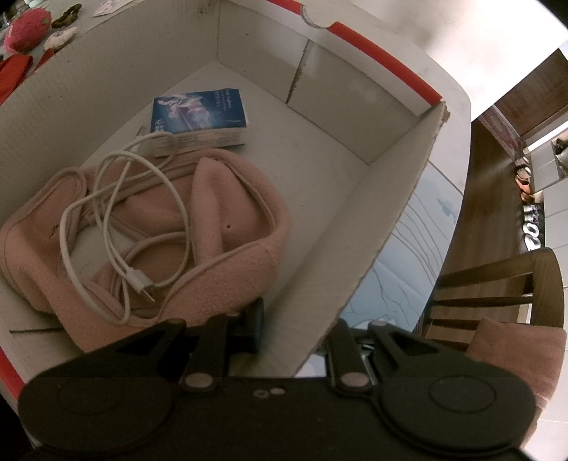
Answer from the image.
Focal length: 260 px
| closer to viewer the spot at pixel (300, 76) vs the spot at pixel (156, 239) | spot at pixel (156, 239) |
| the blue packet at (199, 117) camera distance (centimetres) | 17.7 |
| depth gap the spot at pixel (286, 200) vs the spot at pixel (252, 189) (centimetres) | 2.7 |
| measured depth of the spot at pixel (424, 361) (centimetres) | 6.2 |
